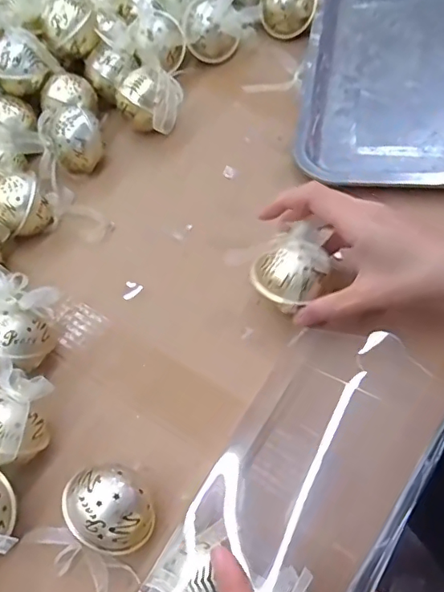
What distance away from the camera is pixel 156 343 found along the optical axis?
41.4 centimetres

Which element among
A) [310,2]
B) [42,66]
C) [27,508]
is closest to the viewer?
[27,508]

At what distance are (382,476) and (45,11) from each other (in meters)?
0.520

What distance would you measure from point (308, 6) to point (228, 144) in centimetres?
17.5

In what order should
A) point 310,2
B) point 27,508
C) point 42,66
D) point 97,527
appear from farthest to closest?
point 310,2 → point 42,66 → point 27,508 → point 97,527

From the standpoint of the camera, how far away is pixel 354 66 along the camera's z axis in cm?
55.6

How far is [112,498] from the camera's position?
0.958ft

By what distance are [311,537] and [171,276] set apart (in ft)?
0.790

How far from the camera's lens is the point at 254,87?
1.880 ft

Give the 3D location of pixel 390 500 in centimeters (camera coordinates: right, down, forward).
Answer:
(11.1, 13.6, 32.5)

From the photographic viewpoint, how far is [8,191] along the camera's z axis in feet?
1.493

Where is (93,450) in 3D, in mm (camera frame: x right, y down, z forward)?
(-95, 115, 366)

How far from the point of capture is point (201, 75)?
0.588 m

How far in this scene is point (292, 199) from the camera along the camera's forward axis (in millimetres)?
363

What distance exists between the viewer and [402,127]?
0.505 meters

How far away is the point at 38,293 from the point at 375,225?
0.814 ft

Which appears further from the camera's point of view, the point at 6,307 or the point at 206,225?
the point at 206,225

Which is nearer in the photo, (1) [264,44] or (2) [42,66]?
(2) [42,66]

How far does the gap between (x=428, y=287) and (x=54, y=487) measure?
290 mm

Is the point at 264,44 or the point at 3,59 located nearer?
the point at 3,59

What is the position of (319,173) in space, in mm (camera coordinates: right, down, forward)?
(85, -104, 465)

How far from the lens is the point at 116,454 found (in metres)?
0.361

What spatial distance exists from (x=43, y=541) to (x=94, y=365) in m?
0.138
